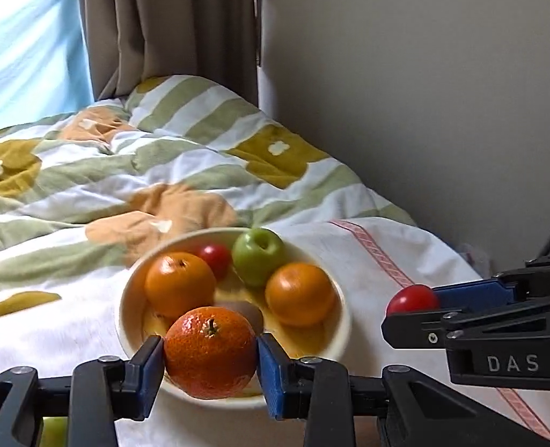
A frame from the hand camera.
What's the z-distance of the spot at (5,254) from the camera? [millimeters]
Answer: 615 mm
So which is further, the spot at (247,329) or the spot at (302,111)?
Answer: the spot at (302,111)
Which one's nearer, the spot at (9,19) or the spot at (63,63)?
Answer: the spot at (9,19)
